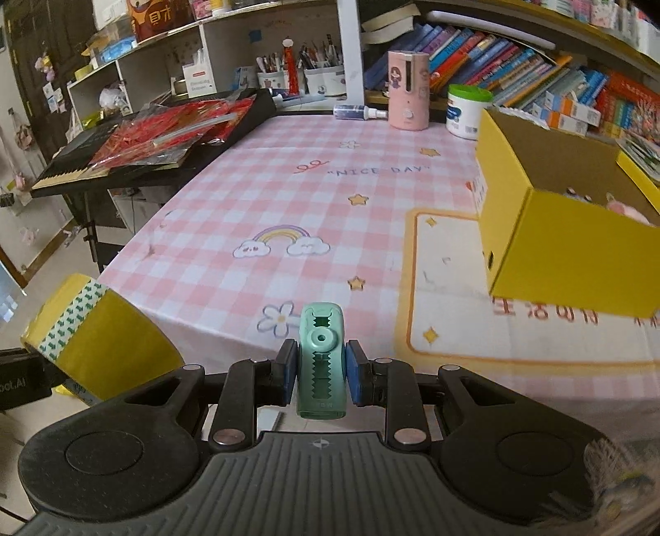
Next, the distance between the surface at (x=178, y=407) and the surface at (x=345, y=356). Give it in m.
0.077 metres

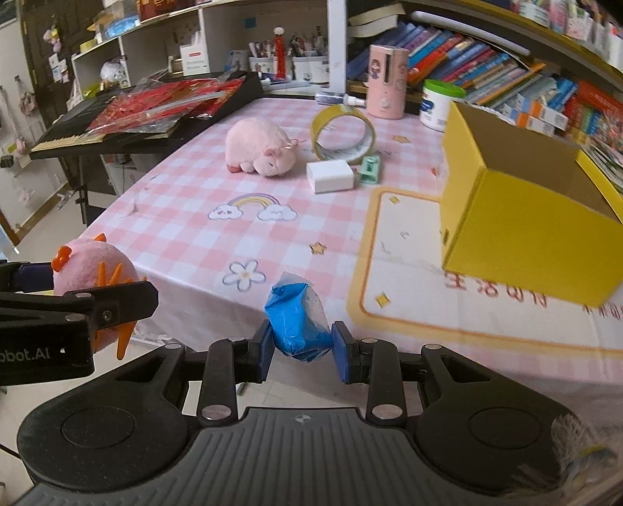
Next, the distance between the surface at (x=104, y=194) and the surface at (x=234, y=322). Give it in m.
2.165 metres

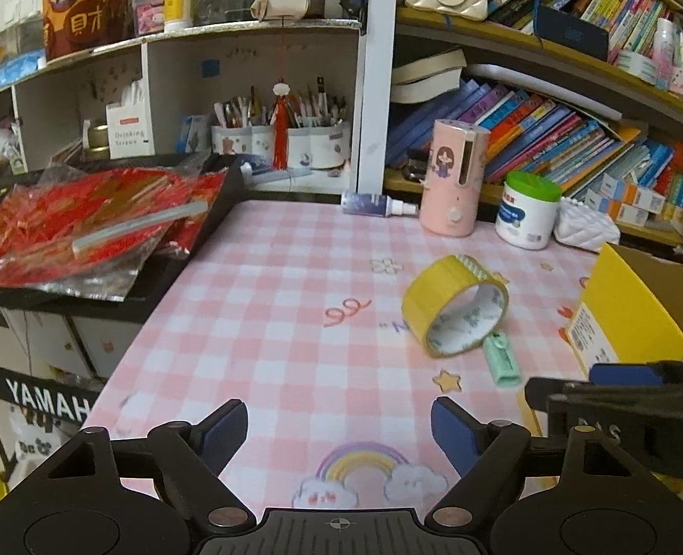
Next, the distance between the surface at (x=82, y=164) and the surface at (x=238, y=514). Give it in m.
0.818 metres

